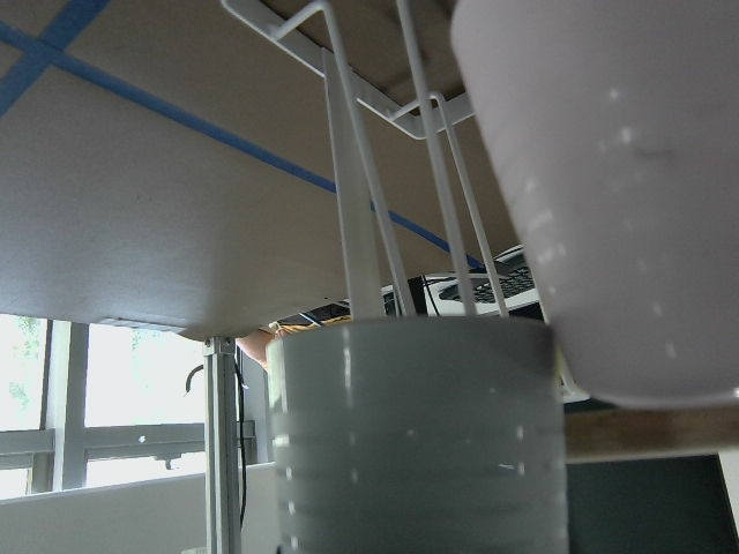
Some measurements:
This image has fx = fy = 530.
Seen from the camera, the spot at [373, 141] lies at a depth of 30.7 centimeters.
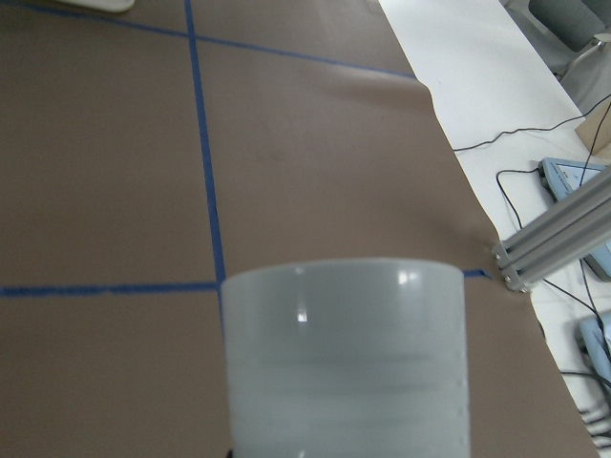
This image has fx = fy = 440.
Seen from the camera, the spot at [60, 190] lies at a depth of 42.9 centimeters.
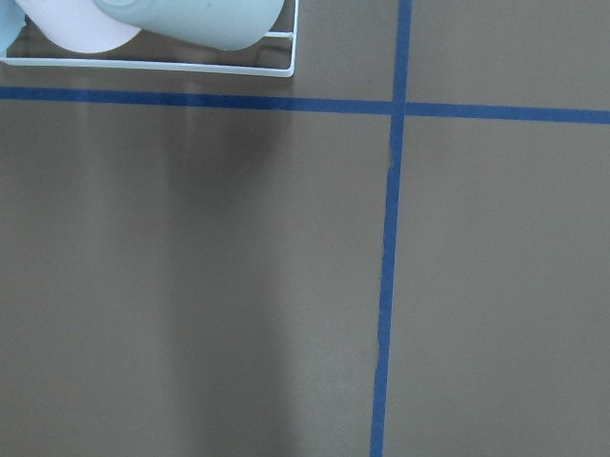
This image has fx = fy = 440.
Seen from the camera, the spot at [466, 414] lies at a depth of 35.2 centimeters.
